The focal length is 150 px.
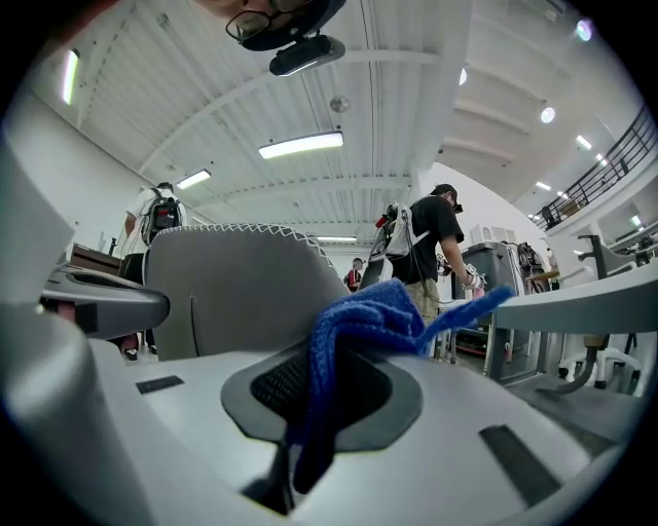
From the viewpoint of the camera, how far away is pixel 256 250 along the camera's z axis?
136 millimetres

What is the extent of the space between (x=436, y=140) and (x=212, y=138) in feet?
10.82

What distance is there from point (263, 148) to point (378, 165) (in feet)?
5.99

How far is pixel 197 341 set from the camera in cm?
14.2

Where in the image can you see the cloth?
(360, 317)

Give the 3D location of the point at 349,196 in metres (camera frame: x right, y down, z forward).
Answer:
(0.404, -1.376, 3.253)

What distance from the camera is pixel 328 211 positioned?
12.773ft

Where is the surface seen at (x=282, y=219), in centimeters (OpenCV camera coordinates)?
(-145.6, -121.7, 450.4)

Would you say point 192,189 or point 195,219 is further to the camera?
point 195,219

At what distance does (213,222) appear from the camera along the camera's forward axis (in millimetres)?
4504

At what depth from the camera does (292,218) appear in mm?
4412

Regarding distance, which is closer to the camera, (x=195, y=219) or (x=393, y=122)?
(x=393, y=122)

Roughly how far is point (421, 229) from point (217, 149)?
3.27 metres

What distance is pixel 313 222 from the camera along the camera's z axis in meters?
4.56

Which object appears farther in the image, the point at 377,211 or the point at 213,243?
the point at 377,211

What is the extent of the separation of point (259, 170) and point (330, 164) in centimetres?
137.1

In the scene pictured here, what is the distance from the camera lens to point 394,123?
157.3 cm

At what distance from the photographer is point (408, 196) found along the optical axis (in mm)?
2697
